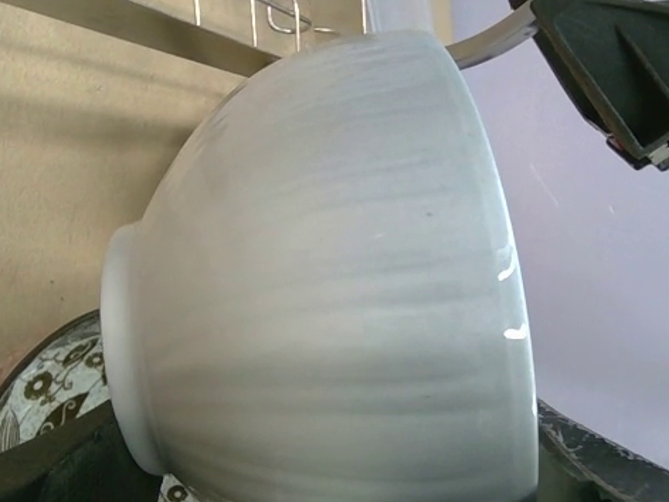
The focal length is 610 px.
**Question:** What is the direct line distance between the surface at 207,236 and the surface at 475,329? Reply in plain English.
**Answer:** Around 41 millimetres.

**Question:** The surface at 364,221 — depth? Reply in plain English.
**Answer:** That's 83 millimetres.

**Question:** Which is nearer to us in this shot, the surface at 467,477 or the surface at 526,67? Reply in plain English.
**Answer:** The surface at 467,477.

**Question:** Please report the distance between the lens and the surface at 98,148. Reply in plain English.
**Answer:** Estimated at 261 millimetres.

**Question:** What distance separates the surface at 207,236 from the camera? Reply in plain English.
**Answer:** Somewhere near 91 millimetres.

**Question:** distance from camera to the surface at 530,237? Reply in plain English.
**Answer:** About 732 millimetres from the camera.

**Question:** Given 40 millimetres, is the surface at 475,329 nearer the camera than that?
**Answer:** No.

